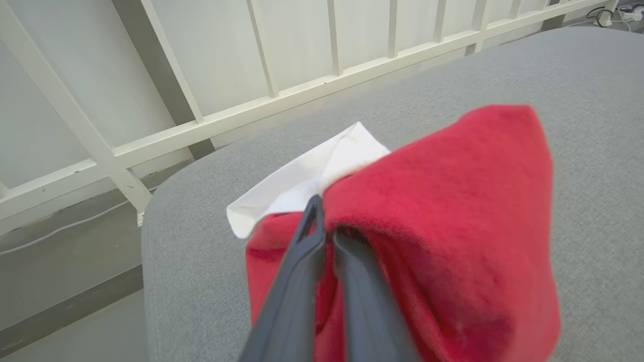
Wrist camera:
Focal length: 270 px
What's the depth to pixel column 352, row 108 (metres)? Approximately 0.363 m.
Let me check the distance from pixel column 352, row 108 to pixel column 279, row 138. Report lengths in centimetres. It comes to 10.7 cm.
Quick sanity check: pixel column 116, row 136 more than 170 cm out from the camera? no
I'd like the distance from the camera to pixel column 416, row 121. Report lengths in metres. I'd say 0.302 m.
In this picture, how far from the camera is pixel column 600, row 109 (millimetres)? Somewhere near 277 mm.
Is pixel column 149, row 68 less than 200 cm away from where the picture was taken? yes
